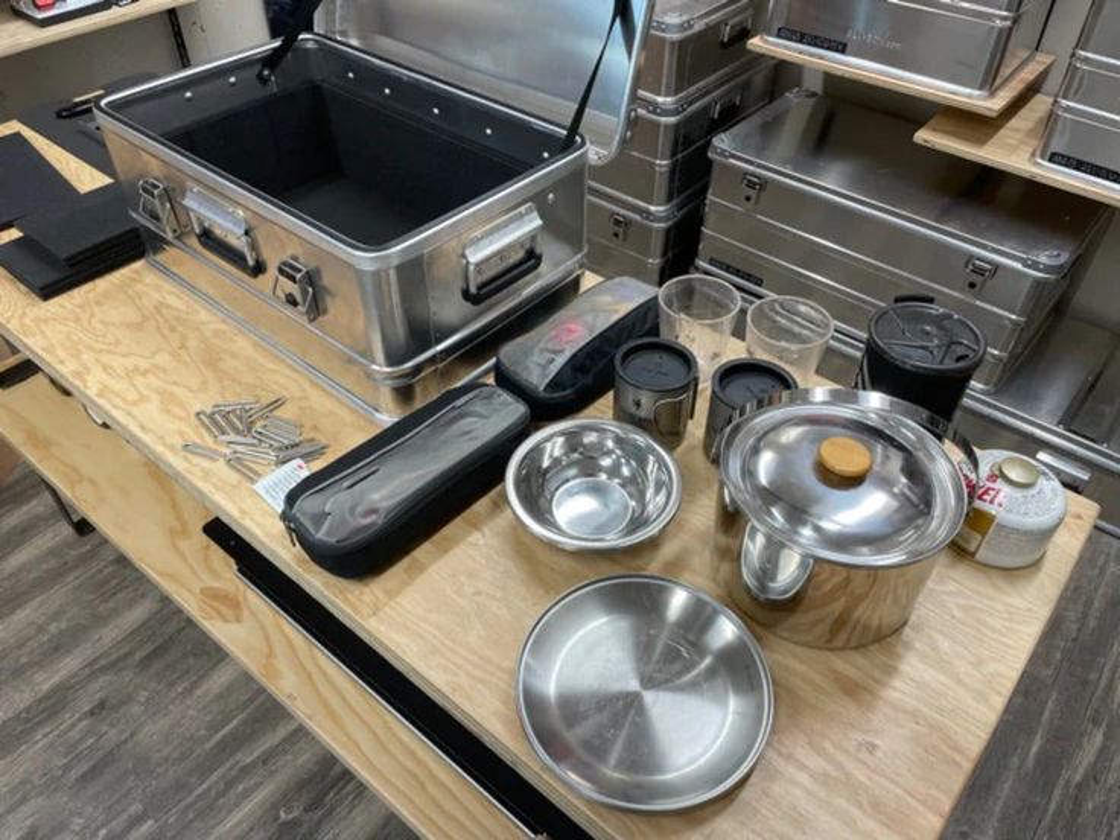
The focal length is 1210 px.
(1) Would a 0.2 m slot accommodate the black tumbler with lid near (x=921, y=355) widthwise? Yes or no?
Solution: Yes.
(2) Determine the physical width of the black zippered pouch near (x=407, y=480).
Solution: 0.102 m.
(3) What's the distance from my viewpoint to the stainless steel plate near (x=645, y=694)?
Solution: 1.022 m.
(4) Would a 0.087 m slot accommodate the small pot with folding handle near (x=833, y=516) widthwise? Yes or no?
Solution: No.
